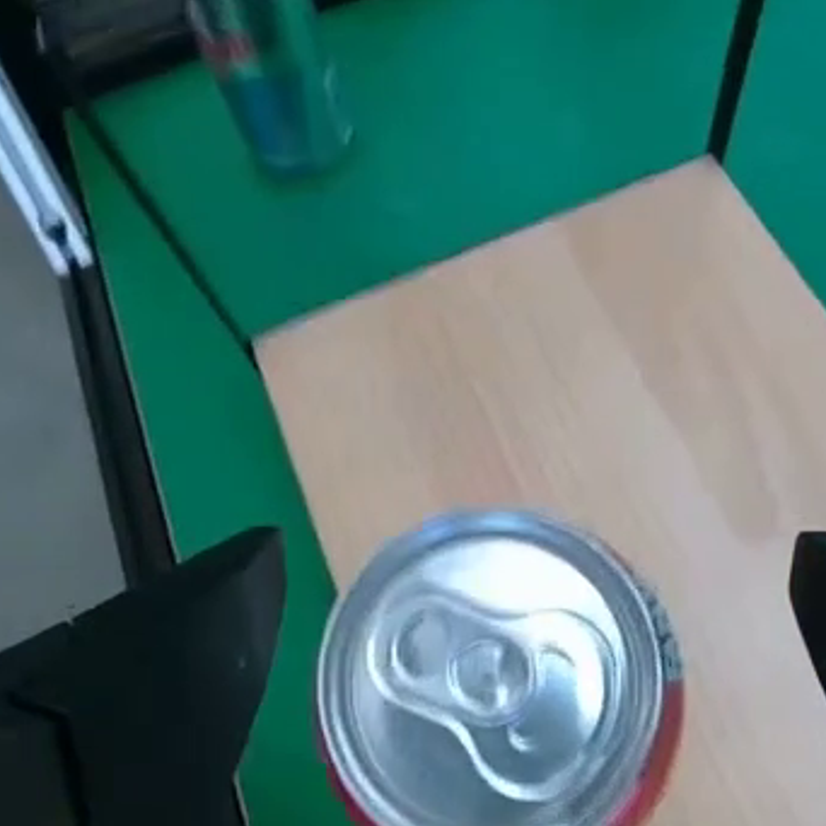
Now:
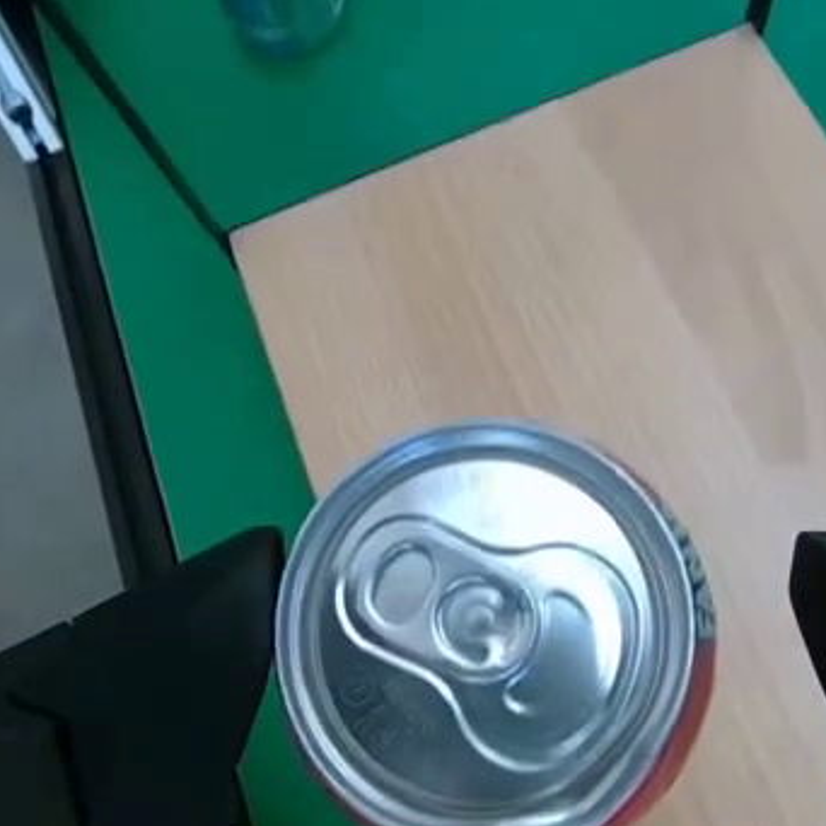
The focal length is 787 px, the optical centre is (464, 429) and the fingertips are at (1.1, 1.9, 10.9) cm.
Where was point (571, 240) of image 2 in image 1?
[563, 347]
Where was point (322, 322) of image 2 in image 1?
[339, 420]
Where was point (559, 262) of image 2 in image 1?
[552, 366]
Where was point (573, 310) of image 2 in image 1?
[565, 408]
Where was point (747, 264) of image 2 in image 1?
[718, 365]
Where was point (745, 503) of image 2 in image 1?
[718, 568]
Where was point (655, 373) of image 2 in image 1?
[637, 460]
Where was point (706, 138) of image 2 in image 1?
[678, 256]
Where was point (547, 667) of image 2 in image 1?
[544, 710]
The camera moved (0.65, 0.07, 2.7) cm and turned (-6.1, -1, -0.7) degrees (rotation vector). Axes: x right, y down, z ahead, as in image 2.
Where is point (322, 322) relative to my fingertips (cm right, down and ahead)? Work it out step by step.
Match in image 1: (339, 420)
Lens distortion: small
Corrected for the turn = (339, 420) rotated by (6.1, 1, 0.7) degrees = (353, 334)
Parallax in x = 353 - 322 = 31 px
Pixels from centre = 353 - 464 = -111 px
Depth = (focal length × move right - pixels from centre × move ahead) / parallax = (787 × 0.65 - (-111) × 2.7) / 31 = (511.55 - (-299.7)) / 31 = 811.25 / 31 = 26.2 cm
Right of the camera = (x - centre x) × depth / focal length = (322 - 464) × 26.2 / 787 = -4.7 cm
Down from the camera = (y - centre y) × depth / focal length = (322 - 429) × 26.2 / 787 = -3.6 cm
Offset = (right, down, depth) - fingertips = (-4.7, -3.6, 26.2) - (1.1, 1.9, 10.9) = (-5.8, -5.5, 15.3) cm
Between the fingers? no
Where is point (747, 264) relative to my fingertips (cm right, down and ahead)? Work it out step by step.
Match in image 1: (718, 365)
Lens distortion: small
Corrected for the turn = (718, 365) rotated by (6.1, 1, 0.7) degrees = (738, 282)
Parallax in y = 282 - 264 = 18 px
Pixels from centre = 282 - 429 = -147 px
Depth = (focal length × move down - pixels from centre × move ahead) / parallax = (787 × 0.07 - (-147) × 2.7) / 18 = (55.09 - (-396.9)) / 18 = 451.99 / 18 = 25.1 cm
Right of the camera = (x - centre x) × depth / focal length = (747 - 464) × 25.1 / 787 = 9.0 cm
Down from the camera = (y - centre y) × depth / focal length = (264 - 429) × 25.1 / 787 = -5.3 cm
Offset = (right, down, depth) - fingertips = (9.0, -5.3, 25.1) - (1.1, 1.9, 10.9) = (7.9, -7.2, 14.2) cm
Between the fingers? no
